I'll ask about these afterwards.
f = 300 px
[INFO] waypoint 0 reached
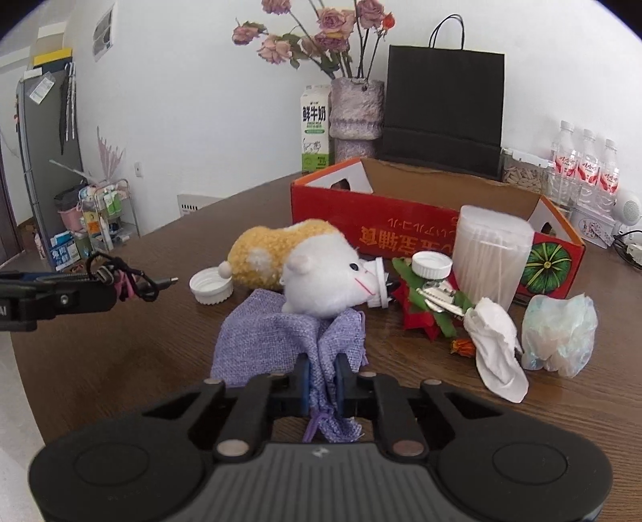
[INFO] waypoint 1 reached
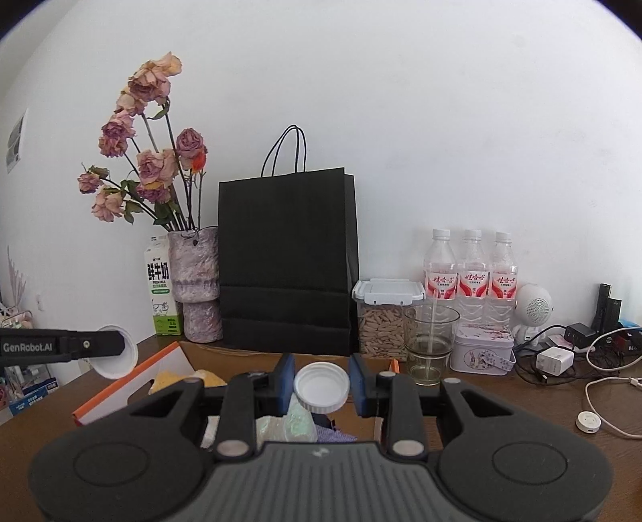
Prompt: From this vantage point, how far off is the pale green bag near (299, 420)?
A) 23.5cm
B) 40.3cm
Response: A) 23.5cm

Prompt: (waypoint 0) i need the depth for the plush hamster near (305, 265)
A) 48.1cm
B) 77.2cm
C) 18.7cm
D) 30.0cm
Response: C) 18.7cm

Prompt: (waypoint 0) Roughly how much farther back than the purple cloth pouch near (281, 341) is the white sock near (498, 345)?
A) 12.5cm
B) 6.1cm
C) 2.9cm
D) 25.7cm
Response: C) 2.9cm

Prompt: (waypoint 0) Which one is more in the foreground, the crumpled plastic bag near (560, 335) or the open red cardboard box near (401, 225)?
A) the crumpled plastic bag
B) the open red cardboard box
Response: A) the crumpled plastic bag

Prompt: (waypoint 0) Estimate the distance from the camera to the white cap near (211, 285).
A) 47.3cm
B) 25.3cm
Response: B) 25.3cm

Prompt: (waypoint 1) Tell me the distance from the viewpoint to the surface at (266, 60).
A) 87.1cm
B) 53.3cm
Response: B) 53.3cm

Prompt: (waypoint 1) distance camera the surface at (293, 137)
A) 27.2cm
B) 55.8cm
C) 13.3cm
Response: B) 55.8cm

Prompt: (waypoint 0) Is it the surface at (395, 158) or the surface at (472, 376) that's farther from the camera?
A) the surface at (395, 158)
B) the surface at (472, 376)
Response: A) the surface at (395, 158)

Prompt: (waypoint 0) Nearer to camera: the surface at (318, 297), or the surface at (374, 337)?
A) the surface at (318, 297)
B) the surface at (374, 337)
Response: A) the surface at (318, 297)

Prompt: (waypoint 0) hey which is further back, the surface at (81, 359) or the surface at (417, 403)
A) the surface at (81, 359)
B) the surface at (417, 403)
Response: A) the surface at (81, 359)

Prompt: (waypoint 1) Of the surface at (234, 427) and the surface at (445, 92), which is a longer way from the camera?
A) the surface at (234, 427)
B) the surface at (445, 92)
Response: B) the surface at (445, 92)

